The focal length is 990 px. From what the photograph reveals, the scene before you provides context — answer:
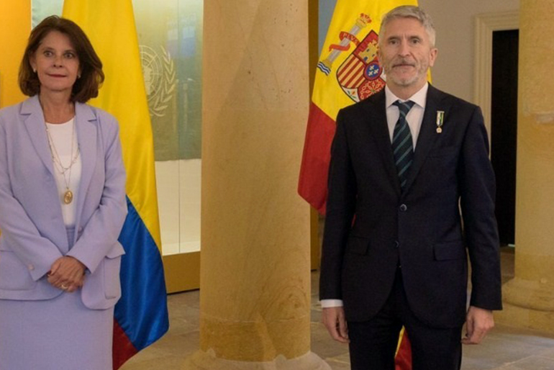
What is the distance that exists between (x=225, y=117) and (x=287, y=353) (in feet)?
3.77

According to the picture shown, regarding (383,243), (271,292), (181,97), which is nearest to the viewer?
(383,243)

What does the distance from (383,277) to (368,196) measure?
0.84ft

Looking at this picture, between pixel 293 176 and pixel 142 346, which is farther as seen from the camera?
pixel 293 176

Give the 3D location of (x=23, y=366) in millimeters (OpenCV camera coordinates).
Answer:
(-815, 583, 3127)

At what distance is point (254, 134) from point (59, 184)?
1506 mm

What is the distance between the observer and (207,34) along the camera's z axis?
4701 millimetres

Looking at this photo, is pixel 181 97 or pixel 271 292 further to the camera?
pixel 181 97

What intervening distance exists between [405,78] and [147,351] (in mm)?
3798

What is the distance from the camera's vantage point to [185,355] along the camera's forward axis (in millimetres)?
6268

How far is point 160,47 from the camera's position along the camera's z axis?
8274 mm

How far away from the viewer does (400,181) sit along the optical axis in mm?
3035

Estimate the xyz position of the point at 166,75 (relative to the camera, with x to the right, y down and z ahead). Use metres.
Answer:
(-0.93, -0.91, 8.33)

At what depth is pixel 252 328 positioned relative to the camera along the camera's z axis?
4.61 metres

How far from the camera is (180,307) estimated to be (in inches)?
310

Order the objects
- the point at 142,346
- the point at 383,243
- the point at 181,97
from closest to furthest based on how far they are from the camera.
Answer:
the point at 383,243 < the point at 142,346 < the point at 181,97

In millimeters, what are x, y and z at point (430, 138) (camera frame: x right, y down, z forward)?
(462, -138, 3020)

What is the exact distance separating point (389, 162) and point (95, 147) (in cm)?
96

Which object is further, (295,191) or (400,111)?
(295,191)

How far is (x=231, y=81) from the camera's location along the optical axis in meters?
4.56

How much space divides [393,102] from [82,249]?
1078mm

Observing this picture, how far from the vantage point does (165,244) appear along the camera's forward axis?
8369 mm

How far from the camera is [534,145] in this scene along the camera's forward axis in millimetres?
7322
